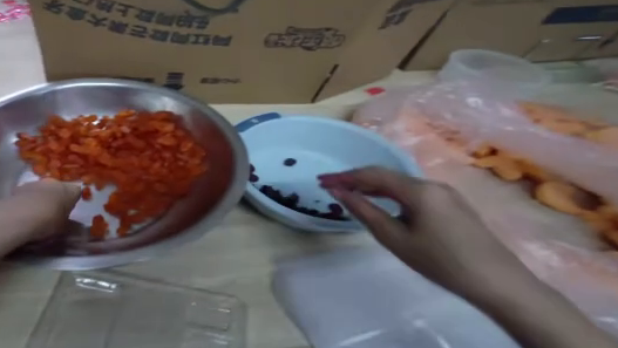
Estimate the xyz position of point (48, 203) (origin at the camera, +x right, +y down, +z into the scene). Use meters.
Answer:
(-0.211, 0.041, 0.273)

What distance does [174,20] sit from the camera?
45.5cm

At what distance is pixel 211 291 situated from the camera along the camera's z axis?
41.3 centimetres

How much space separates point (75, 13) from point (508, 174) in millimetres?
696

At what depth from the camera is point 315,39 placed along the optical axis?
0.58 m

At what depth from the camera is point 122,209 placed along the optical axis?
0.44m

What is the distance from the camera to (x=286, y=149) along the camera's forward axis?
0.60 meters

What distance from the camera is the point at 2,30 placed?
2.101 ft

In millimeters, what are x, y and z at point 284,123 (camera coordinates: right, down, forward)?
(-33, -100, 600)

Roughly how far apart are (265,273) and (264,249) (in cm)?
3.5

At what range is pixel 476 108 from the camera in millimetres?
591

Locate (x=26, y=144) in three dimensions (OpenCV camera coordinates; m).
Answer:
(-0.376, -0.045, 0.422)

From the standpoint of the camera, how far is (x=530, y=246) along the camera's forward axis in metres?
0.53

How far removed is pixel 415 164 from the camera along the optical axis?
1.917 feet
